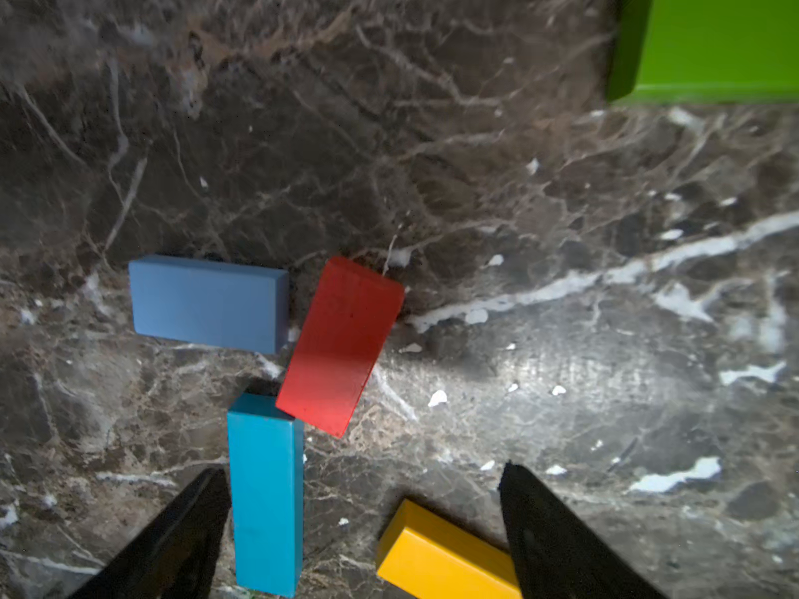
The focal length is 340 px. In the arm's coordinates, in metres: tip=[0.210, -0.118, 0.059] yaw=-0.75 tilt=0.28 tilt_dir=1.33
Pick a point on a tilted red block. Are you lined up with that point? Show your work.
Tilted red block: at (341, 344)
Spot straight below the gripper: (375, 391)
Error right in the image ≈ -0.011 m
Error up in the image ≈ 0.025 m
Image right, in the arm's axes = (cos(yaw), sin(yaw)) = (cos(-0.75), sin(-0.75)) = (0.732, -0.682)
Image up, in the arm's axes = (-sin(yaw), cos(yaw)) = (0.682, 0.732)
Move = error right × image right + error up × image up = -0.011 × (0.732, -0.682) + 0.025 × (0.682, 0.732) = (0.009, 0.026) m
Target = tip + move = (0.210, -0.118) + (0.009, 0.026) = (0.219, -0.092) m
Length of the move = √(0.009² + 0.026²) = 0.028 m
Lined up (within 0.02 m)? 0.028 ≥ 0.02, so no
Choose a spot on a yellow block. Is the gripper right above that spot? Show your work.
Yellow block: at (445, 560)
Spot straight below the gripper: (375, 391)
Error right in the image ≈ 0.032 m
Error up in the image ≈ -0.063 m
Image right, in the arm's axes = (cos(yaw), sin(yaw)) = (cos(-0.75), sin(-0.75)) = (0.732, -0.682)
Image up, in the arm's axes = (-sin(yaw), cos(yaw)) = (0.682, 0.732)
Move = error right × image right + error up × image up = 0.032 × (0.732, -0.682) + (-0.063) × (0.682, 0.732) = (-0.020, -0.068) m
Target = tip + move = (0.210, -0.118) + (-0.020, -0.068) = (0.190, -0.186) m
Length of the move = √((-0.020)² + (-0.068)²) = 0.071 m
Lined up (within 0.02 m)? 0.071 ≥ 0.02, so no
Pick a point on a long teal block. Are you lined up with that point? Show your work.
Long teal block: at (266, 492)
Spot straight below the gripper: (375, 391)
Error right in the image ≈ -0.046 m
Error up in the image ≈ -0.043 m
Image right, in the arm's axes = (cos(yaw), sin(yaw)) = (cos(-0.75), sin(-0.75)) = (0.732, -0.682)
Image up, in the arm's axes = (-sin(yaw), cos(yaw)) = (0.682, 0.732)
Move = error right × image right + error up × image up = -0.046 × (0.732, -0.682) + (-0.043) × (0.682, 0.732) = (-0.063, 0.000) m
Target = tip + move = (0.210, -0.118) + (-0.063, 0.000) = (0.147, -0.118) m
Length of the move = √((-0.063)² + 0.000²) = 0.063 m
Lined up (within 0.02 m)? 0.063 ≥ 0.02, so no
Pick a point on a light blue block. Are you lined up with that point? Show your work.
Light blue block: at (206, 304)
Spot straight below the gripper: (375, 391)
Error right in the image ≈ -0.062 m
Error up in the image ≈ 0.038 m
Image right, in the arm's axes = (cos(yaw), sin(yaw)) = (cos(-0.75), sin(-0.75)) = (0.732, -0.682)
Image up, in the arm's axes = (-sin(yaw), cos(yaw)) = (0.682, 0.732)
Move = error right × image right + error up × image up = -0.062 × (0.732, -0.682) + 0.038 × (0.682, 0.732) = (-0.019, 0.070) m
Target = tip + move = (0.210, -0.118) + (-0.019, 0.070) = (0.191, -0.048) m
Length of the move = √((-0.019)² + 0.070²) = 0.073 m
Lined up (within 0.02 m)? 0.073 ≥ 0.02, so no
